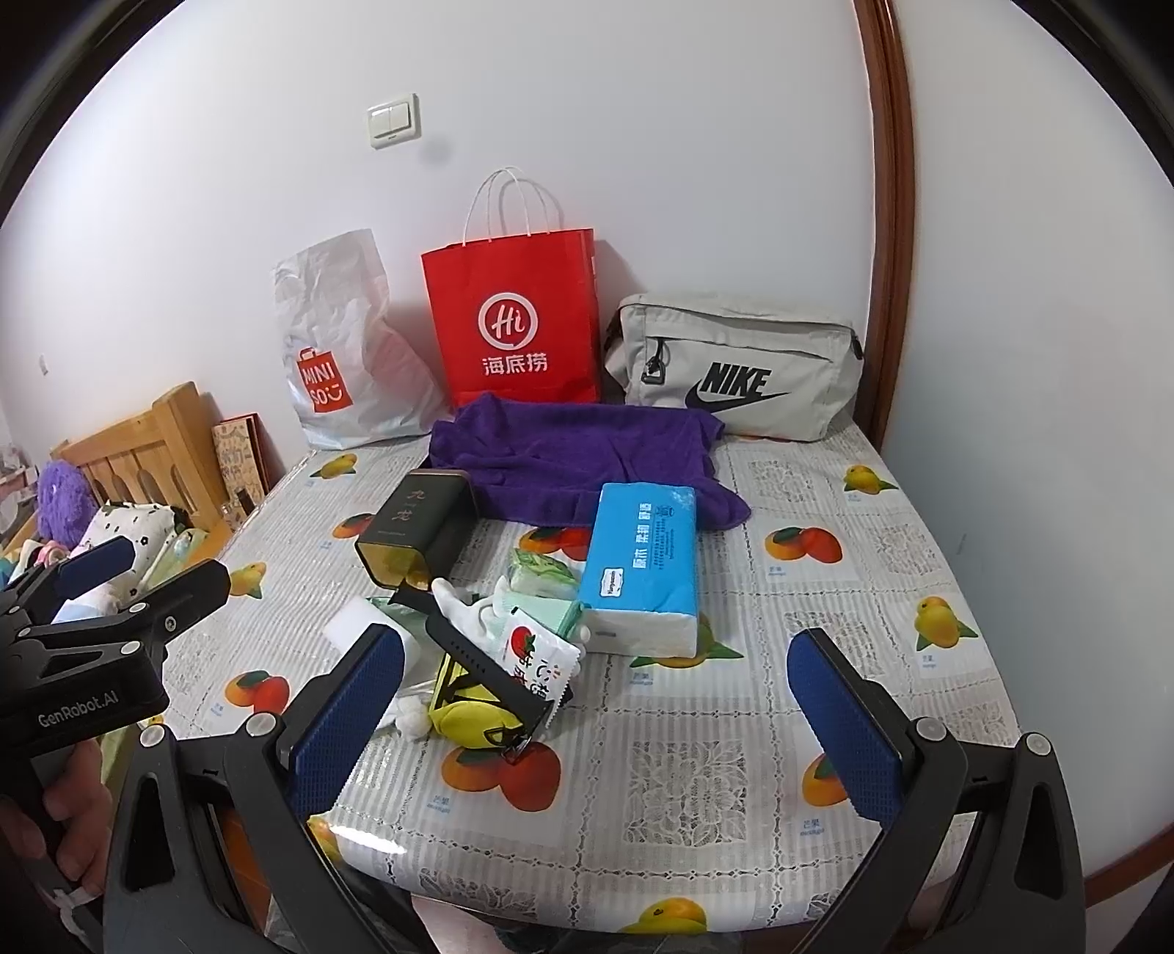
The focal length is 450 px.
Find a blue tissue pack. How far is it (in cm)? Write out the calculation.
Location: (637, 594)
Edges: (584, 569), (695, 569)
Size in the image = 695 - 584 = 111 px
Physical size ≈ 8.5 cm
Distance = focal length · physical size / size in the image = 450 · 8.5 / 111 = 34.5 cm
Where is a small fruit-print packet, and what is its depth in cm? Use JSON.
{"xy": [536, 657], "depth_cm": 28.4}
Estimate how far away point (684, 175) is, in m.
0.552
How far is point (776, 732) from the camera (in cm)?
27.0
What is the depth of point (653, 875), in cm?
20.0
